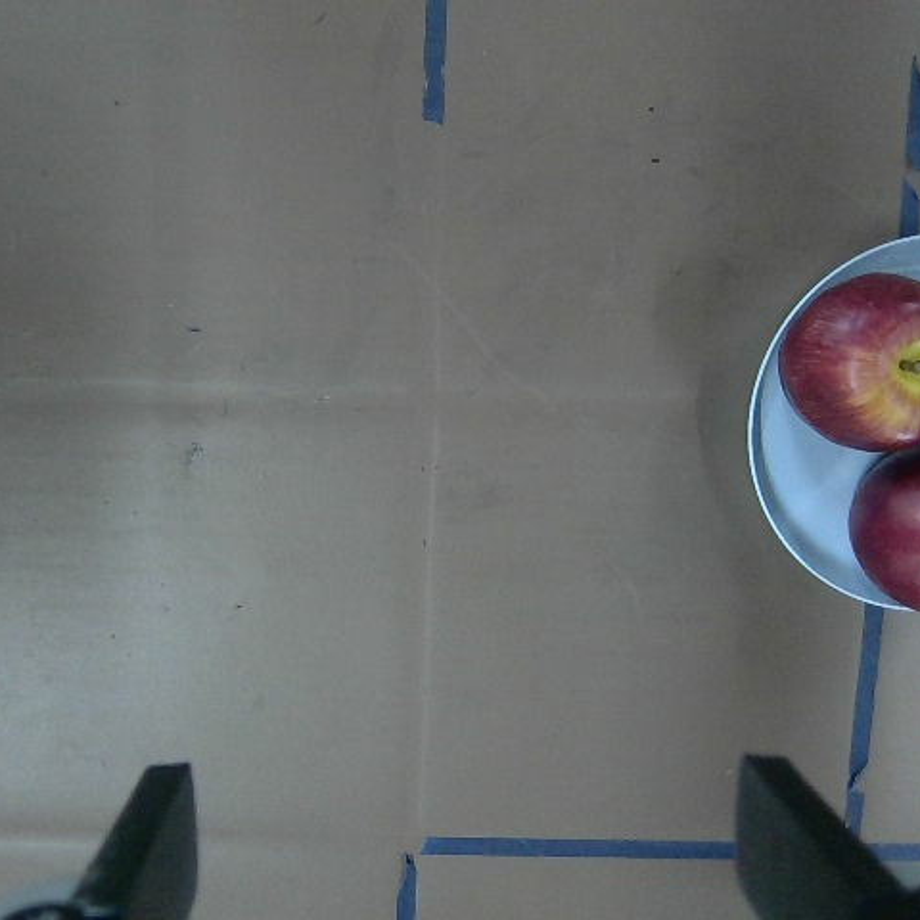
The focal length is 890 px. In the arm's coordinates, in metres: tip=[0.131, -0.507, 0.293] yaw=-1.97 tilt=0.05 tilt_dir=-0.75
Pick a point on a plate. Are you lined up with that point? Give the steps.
Plate: pixel (805, 478)
Spot straight below the gripper: (414, 544)
Offset right in the image ≈ 0.196 m
Offset up in the image ≈ 0.029 m
Image right, in the arm's axes = (cos(yaw), sin(yaw)) = (cos(-1.97), sin(-1.97)) = (-0.389, -0.921)
Image up, in the arm's axes = (-sin(yaw), cos(yaw)) = (0.921, -0.389)
Move = offset right · image right + offset up · image up = 0.196 · (-0.389, -0.921) + 0.029 · (0.921, -0.389) = (-0.050, -0.192) m
Target = tip + move = (0.131, -0.507) + (-0.050, -0.192) = (0.081, -0.699) m
Length of the move = √((-0.050)² + (-0.192)²) = 0.198 m
Lined up (within 0.02 m)? 0.198 ≥ 0.02, so no
